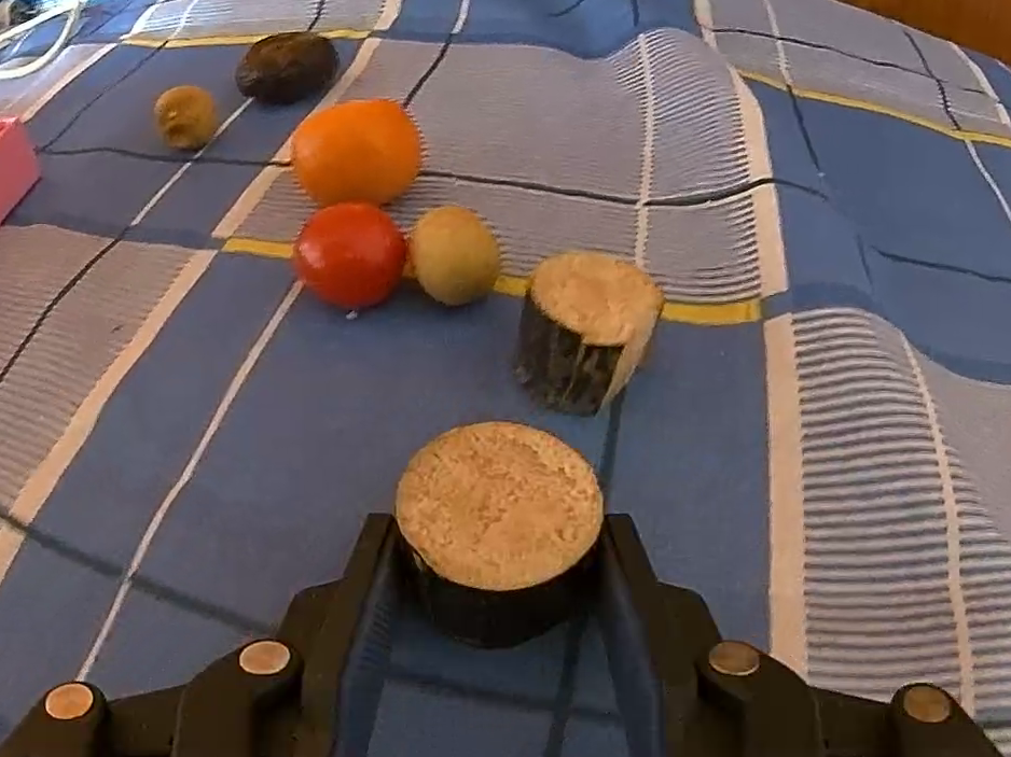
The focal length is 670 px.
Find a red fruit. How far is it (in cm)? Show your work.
Pixel: (351, 248)
Edge pixels: (322, 297), (381, 209)
Apparent size = sqrt((381 - 322)^2 + (297 - 209)^2) = 106 px
Real size: about 2.8 cm
Depth = focal length * real size / apparent size = 670 * 2.8 / 106 = 17.7 cm
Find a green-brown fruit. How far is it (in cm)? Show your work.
Pixel: (454, 252)
Edge pixels: (439, 206), (470, 300)
Apparent size = sqrt((470 - 439)^2 + (300 - 206)^2) = 99 px
Real size: about 2.7 cm
Depth = focal length * real size / apparent size = 670 * 2.7 / 99 = 18.3 cm
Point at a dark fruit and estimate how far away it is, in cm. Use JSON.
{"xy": [286, 68], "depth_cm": 25.0}
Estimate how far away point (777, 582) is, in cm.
12.4
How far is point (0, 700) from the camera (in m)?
0.098
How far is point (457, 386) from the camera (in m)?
0.162
